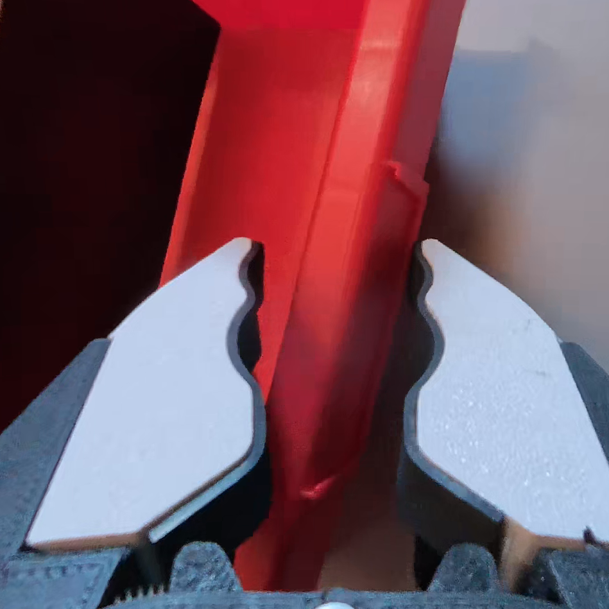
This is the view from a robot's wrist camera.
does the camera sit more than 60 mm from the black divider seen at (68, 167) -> yes
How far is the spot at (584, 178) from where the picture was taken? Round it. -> 13 cm
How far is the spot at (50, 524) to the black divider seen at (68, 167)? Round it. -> 12 cm
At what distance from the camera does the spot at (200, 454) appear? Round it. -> 7 cm
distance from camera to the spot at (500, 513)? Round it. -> 6 cm
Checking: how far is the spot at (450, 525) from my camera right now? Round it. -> 7 cm
